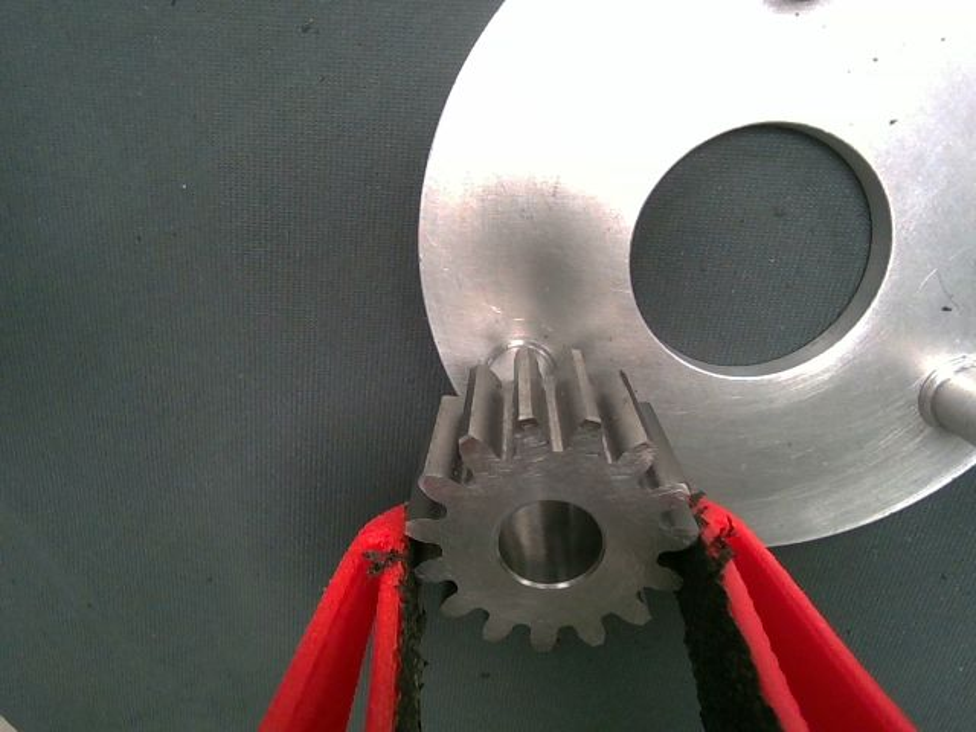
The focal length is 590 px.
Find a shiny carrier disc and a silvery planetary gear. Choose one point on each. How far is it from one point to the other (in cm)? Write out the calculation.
Shiny carrier disc: at (534, 200), depth ~ 11.5 cm
Silvery planetary gear: at (548, 534), depth ~ 8.9 cm
Difference across the image ~ 5.8 cm
Depth difference = 11.5 - 8.9 = 2.6 cm
Straight-line distance = sqrt(difference across the image**2 + depth difference**2) = sqrt(5.8**2 + 2.6**2) = 6.4 cm
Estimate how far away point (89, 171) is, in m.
0.13
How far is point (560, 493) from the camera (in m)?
0.08
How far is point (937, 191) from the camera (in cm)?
10.9
